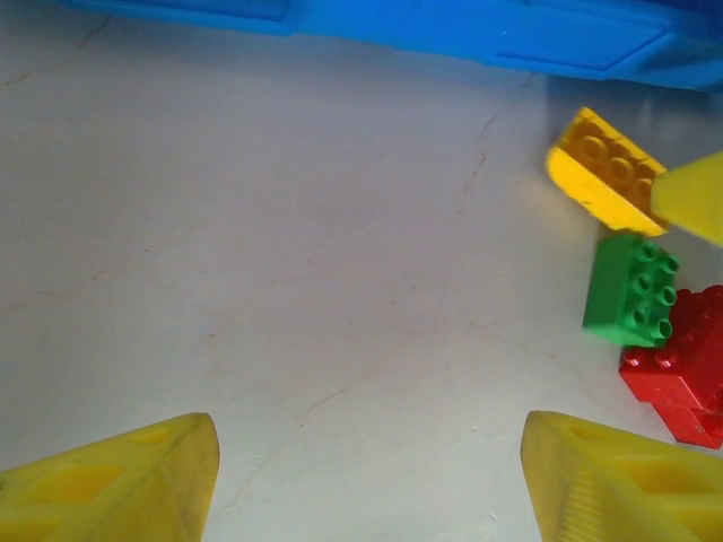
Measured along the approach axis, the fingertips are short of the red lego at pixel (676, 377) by 0.083 m.
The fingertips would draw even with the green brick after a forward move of 0.107 m.
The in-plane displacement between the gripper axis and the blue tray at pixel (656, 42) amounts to 0.123 m right and 0.078 m up.
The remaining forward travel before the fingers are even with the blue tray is 0.142 m.
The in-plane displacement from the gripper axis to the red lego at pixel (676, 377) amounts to 0.133 m right and 0.052 m down.
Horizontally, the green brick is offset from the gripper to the right.
